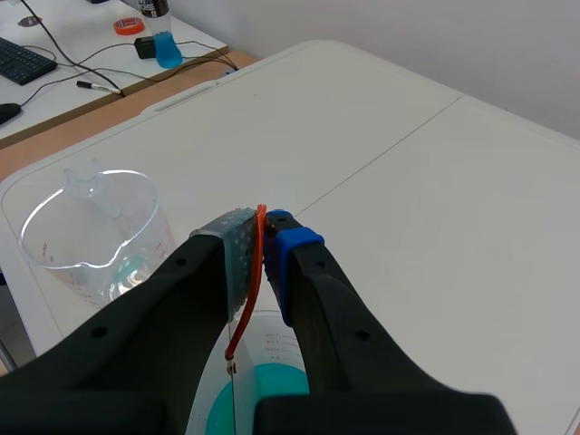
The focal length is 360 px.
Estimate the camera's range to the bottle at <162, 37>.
Looks like 92.9 cm.
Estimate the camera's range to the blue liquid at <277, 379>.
Looks like 23.3 cm.
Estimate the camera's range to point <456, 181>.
Looks like 38.5 cm.
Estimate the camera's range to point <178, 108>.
Looks like 47.8 cm.
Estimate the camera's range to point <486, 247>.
Looks like 33.1 cm.
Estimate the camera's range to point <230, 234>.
Looks like 10.5 cm.
